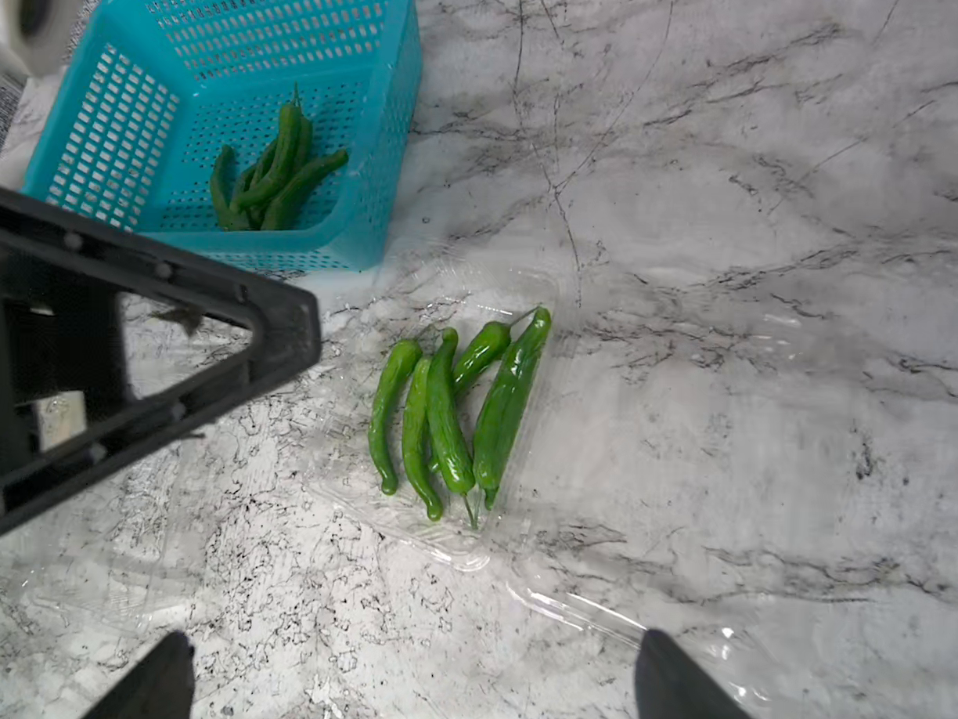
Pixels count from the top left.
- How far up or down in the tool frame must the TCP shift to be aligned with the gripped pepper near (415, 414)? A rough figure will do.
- It's 10 centimetres down.
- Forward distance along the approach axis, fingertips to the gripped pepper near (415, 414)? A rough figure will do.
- 24 centimetres more.
